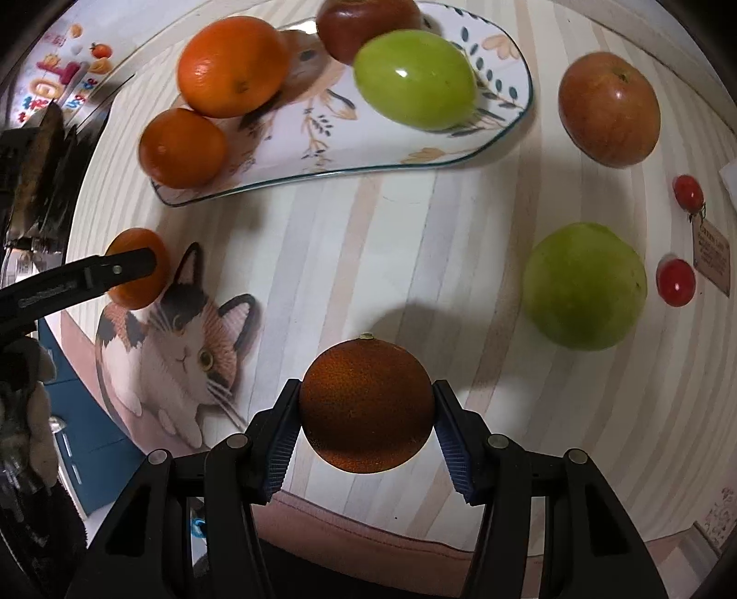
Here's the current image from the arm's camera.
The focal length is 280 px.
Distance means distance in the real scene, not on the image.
Operator: How far would I have to move to get from pixel 612,311 to pixel 564,408 in a straight line? Round it.
Robot: 8 cm
Operator: Of pixel 612,311 and pixel 307,340, which is a longer way from the camera?
Robot: pixel 307,340
Operator: So how far away from us is pixel 464,542 in this picture? Round it.
Robot: 14 cm
Operator: Camera distance of pixel 568,398? Round it.
Robot: 12 cm
Operator: Estimate how far from the lens pixel 456,350 is. Round it.
Robot: 14 cm
Operator: Please tell me the depth of pixel 277,181 as seen from the camera. Round it.
Robot: 13 cm
Operator: Please tell me the depth of pixel 564,408 as seen from the camera. Round it.
Robot: 12 cm
